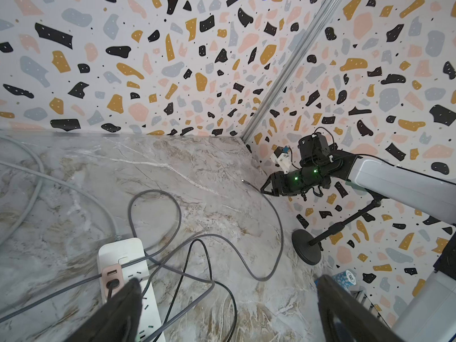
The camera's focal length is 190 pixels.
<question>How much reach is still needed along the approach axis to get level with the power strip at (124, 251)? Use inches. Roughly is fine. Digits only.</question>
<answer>8</answer>
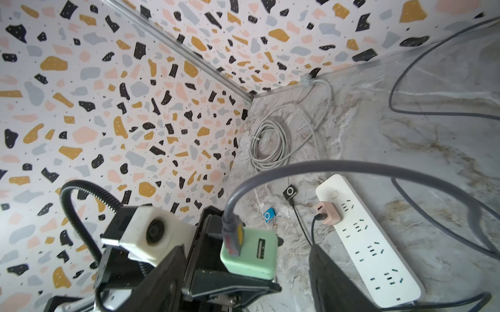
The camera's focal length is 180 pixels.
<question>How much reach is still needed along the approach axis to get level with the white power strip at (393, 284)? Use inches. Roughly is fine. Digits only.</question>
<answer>4</answer>
